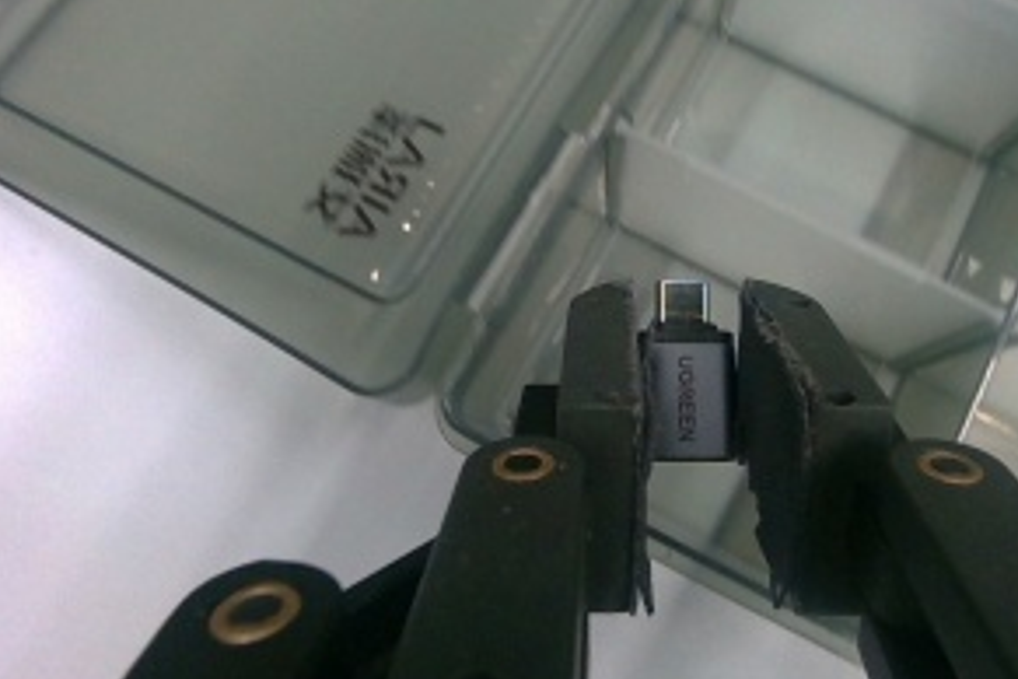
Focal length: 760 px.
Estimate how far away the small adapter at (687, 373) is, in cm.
9.3
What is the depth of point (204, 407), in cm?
14.1
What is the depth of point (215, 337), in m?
0.144
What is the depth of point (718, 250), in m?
0.133
